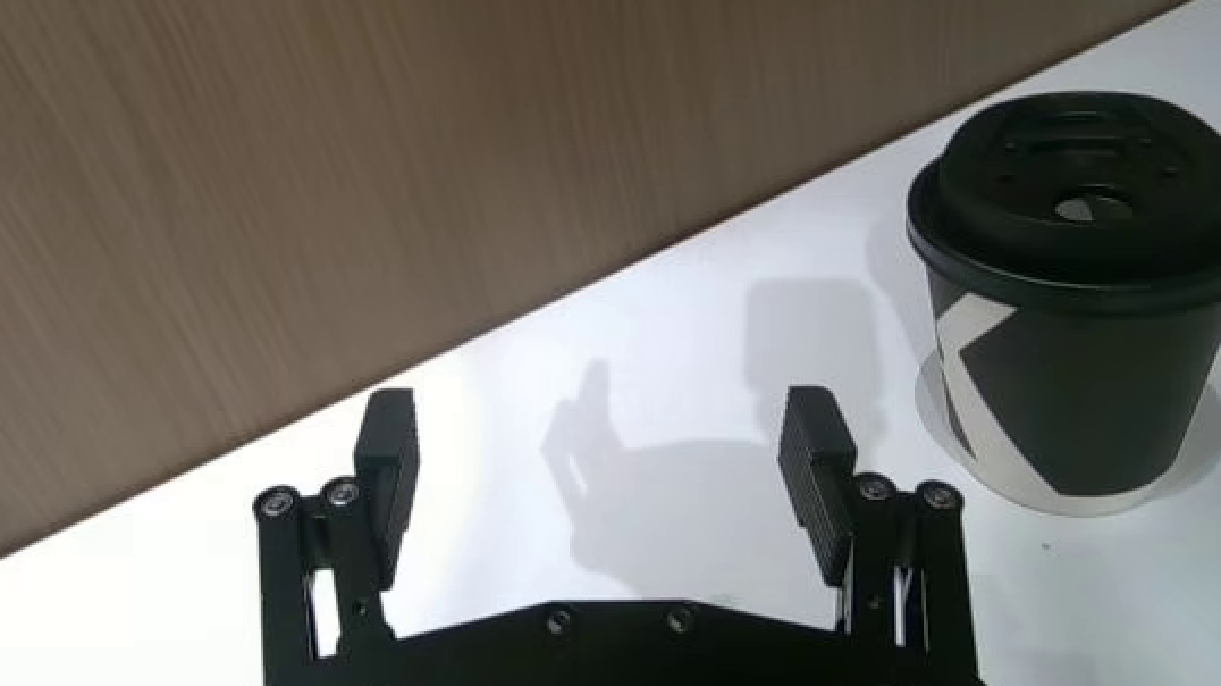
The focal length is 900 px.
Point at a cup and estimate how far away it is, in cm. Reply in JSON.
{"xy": [1081, 344], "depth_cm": 22.5}
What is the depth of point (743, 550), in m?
0.259
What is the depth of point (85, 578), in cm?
29.7
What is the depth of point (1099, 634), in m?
0.219
